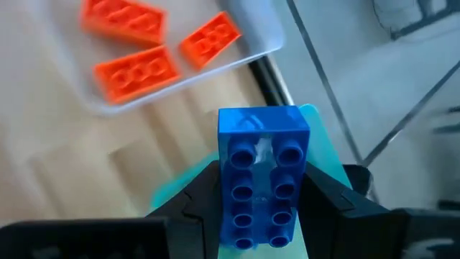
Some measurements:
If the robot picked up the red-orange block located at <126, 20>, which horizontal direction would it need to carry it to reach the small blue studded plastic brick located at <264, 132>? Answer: Right
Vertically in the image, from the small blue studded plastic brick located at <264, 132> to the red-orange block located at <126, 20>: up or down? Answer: Up
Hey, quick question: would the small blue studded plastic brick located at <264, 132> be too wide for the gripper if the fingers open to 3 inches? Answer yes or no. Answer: No
